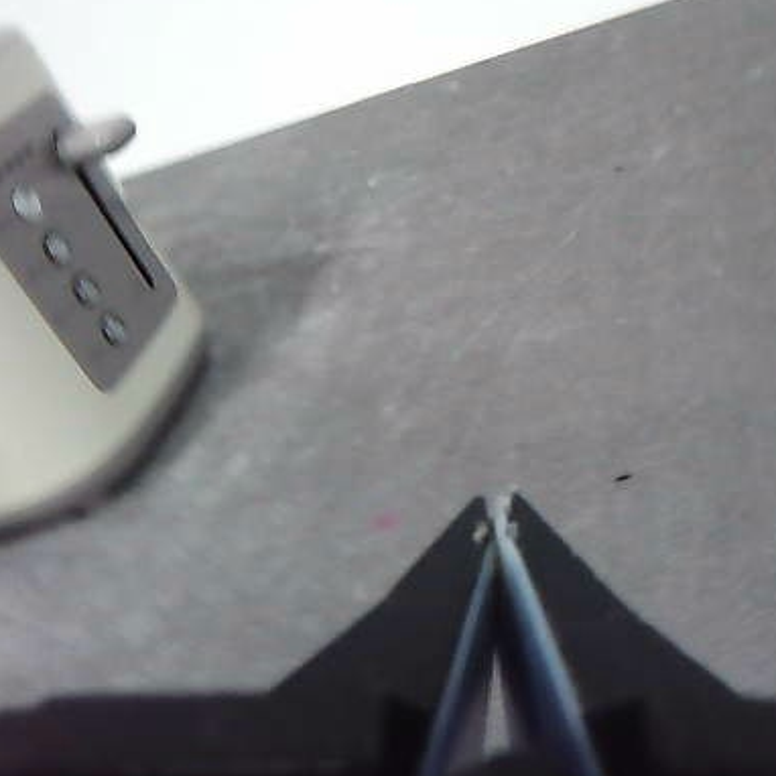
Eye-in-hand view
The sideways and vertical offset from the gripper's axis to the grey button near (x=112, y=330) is 0.168 m left and 0.068 m down.
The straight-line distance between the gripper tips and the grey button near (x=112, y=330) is 0.327 m.
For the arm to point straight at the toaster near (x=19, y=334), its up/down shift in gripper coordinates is 0.055 m down.
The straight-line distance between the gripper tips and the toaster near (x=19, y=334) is 0.304 m.
